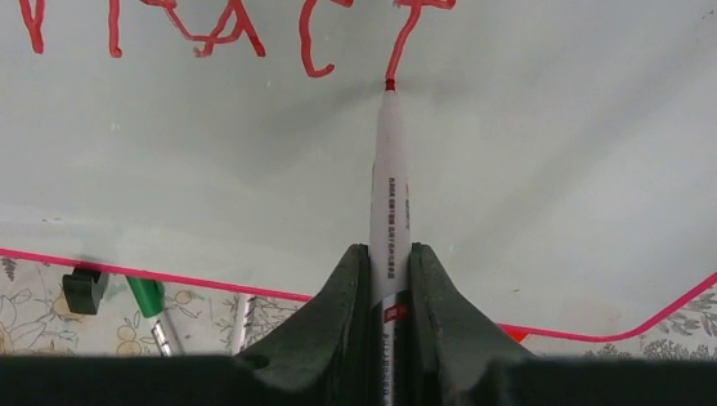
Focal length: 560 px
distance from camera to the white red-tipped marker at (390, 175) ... 14.7 cm
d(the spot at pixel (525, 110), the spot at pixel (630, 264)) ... 11.6 cm
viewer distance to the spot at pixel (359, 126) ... 19.4 cm
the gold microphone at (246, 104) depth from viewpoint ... Gold microphone not visible
